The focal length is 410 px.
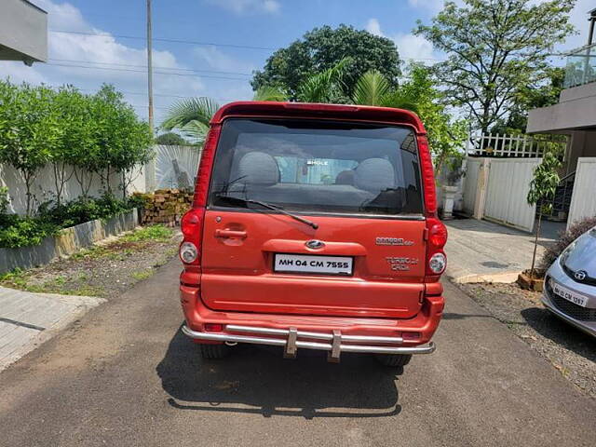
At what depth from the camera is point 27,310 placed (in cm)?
435

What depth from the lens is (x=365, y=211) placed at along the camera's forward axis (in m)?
2.74

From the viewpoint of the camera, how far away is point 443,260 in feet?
8.96

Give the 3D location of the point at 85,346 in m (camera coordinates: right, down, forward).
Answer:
(-1.90, 1.10, 3.68)

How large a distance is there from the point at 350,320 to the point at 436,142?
10.2 m

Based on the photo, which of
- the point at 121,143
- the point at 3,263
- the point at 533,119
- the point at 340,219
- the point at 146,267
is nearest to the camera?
the point at 340,219

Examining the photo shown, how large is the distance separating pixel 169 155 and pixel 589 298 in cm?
1227

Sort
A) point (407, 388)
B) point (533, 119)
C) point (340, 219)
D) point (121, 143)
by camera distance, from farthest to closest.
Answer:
point (533, 119), point (121, 143), point (407, 388), point (340, 219)

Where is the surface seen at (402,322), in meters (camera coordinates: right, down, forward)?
(0.70, 0.67, 2.77)

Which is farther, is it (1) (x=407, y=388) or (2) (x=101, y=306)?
(2) (x=101, y=306)

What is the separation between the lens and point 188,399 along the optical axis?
290 cm

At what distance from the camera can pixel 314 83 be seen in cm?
1136

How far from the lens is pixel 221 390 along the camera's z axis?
3031 mm

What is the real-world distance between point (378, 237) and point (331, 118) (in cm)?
87

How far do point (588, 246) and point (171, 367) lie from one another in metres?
4.42

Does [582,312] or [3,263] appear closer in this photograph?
[582,312]

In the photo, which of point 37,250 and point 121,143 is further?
point 121,143

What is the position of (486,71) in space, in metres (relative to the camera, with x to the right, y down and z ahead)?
(9.55, -7.71, 20.89)

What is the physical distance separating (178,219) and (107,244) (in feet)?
9.86

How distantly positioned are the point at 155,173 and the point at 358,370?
37.6 ft

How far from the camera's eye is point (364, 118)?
2.81 m

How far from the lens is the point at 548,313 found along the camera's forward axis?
16.6 ft

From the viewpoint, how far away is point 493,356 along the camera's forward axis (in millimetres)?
3832
